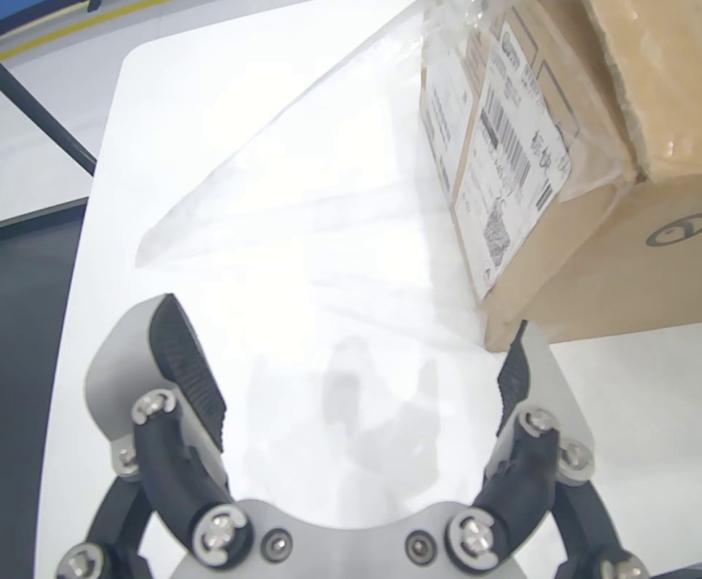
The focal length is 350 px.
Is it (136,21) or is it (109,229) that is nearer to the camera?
(109,229)

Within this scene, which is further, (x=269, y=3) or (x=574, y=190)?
(x=269, y=3)

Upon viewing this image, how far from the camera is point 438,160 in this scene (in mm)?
262

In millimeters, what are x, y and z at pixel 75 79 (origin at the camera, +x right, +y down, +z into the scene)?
(-1235, -942, 1487)

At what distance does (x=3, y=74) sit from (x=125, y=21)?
1.760m

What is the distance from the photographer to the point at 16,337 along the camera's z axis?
1.592 ft

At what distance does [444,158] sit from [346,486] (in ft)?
0.730

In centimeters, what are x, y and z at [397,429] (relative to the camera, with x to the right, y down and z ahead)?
(2.8, 8.4, 20.3)

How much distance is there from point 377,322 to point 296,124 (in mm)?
211

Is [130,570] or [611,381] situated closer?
[130,570]

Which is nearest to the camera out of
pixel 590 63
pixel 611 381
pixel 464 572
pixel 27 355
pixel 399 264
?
pixel 464 572

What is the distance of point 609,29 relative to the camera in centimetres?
9.0

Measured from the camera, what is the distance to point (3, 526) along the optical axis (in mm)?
326

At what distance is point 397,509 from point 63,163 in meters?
1.659

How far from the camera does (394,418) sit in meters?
0.206

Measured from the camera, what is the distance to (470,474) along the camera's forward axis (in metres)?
0.187

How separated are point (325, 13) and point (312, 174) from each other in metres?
0.238

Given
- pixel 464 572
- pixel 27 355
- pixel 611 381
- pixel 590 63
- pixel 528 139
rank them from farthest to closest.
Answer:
pixel 27 355 → pixel 611 381 → pixel 528 139 → pixel 590 63 → pixel 464 572

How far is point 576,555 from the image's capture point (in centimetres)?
6.7

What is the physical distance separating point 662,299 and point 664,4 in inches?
4.79

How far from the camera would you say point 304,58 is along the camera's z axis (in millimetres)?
364

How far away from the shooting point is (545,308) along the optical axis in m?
0.153

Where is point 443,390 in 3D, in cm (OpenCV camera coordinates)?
(5.7, 6.2, 20.9)
